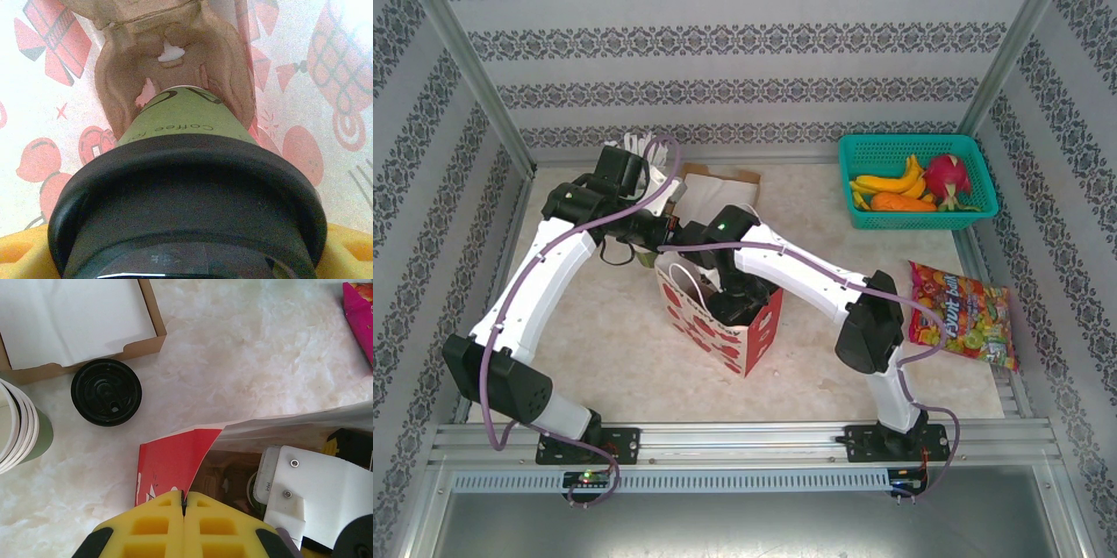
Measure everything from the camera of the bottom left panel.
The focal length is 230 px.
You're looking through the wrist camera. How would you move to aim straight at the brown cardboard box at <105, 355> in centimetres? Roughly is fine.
11 cm to the left, then 1 cm up
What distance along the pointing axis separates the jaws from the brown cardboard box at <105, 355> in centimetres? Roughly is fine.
~26 cm
